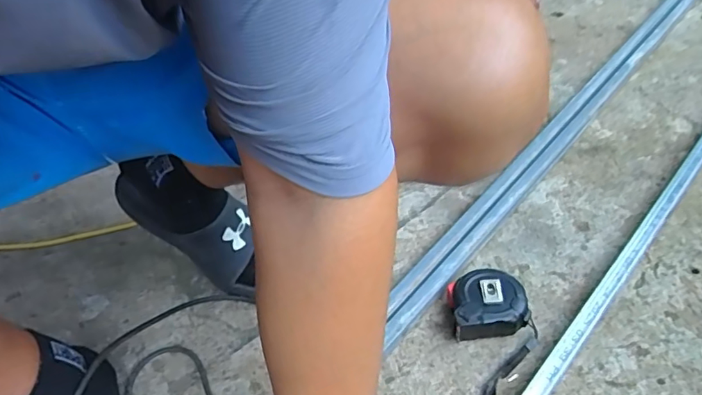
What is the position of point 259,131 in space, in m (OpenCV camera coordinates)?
(-0.043, -0.031, 0.236)

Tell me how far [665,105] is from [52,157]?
87.9 cm

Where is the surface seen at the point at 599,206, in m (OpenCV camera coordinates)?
(0.343, 0.013, 0.683)

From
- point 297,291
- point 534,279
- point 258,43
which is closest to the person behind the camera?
point 258,43

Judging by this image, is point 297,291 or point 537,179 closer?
point 297,291

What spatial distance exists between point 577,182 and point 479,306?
0.302 m

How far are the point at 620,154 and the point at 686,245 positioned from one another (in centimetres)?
18.9

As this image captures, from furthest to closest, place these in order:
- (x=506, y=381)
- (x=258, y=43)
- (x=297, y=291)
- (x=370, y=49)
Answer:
(x=506, y=381) → (x=297, y=291) → (x=370, y=49) → (x=258, y=43)

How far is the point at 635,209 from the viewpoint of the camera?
2.197 ft

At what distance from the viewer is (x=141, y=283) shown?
26.22 inches

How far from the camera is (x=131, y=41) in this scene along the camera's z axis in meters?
0.269

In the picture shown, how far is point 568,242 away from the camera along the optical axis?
0.641 m

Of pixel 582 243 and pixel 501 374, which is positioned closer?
pixel 501 374

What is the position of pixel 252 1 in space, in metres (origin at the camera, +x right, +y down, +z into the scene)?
(-0.040, -0.079, 0.204)

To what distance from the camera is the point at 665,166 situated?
28.52 inches

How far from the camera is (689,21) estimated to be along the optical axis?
102.7 centimetres

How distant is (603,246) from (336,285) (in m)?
0.493

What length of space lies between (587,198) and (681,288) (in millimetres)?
170

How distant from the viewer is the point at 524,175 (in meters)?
0.713

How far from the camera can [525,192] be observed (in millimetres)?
699

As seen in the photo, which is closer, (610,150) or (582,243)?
(582,243)

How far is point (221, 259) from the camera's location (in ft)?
2.013

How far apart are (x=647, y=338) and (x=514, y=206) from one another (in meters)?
0.228
